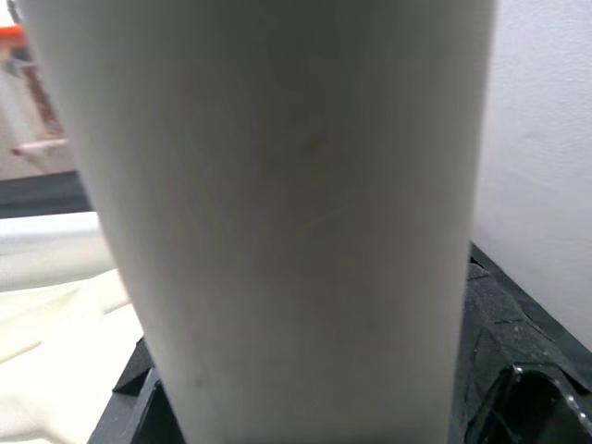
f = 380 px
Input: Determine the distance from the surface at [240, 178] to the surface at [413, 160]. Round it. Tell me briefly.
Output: The real-world distance between the surface at [240, 178] and the surface at [413, 160] is approximately 2 centimeters.
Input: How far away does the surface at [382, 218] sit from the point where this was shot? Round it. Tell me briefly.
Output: The camera is separated from the surface at [382, 218] by 5 centimeters.
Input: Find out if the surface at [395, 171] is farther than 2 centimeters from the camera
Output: Yep
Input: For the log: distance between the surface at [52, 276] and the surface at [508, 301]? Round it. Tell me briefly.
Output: The surface at [52, 276] and the surface at [508, 301] are 37 centimeters apart.
